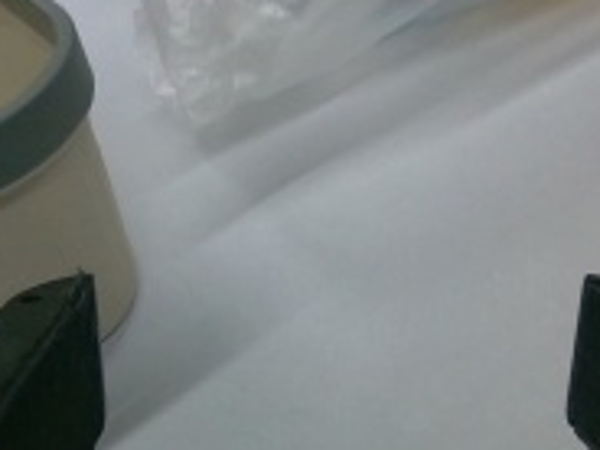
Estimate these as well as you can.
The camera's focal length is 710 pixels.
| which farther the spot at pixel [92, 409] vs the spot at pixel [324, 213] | the spot at pixel [324, 213] |
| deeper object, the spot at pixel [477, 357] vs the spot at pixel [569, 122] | the spot at pixel [569, 122] |
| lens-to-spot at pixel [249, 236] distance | 0.25 m |
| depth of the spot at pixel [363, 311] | 0.22 m |
